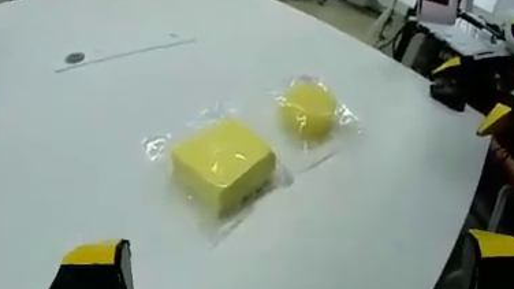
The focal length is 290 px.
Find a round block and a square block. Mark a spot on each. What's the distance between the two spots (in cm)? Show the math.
Round block: at (308, 108), depth ≈ 37.7 cm
Square block: at (222, 163), depth ≈ 26.2 cm
Difference across the image ≈ 9.9 cm
Depth difference = 37.7 - 26.2 = 11.5 cm
Total distance = √(difference across the image² + depth difference²) = √(9.9² + 11.5²) = 15.2 cm
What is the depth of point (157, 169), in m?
0.28
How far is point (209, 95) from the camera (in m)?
0.41
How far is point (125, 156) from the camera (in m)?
0.28
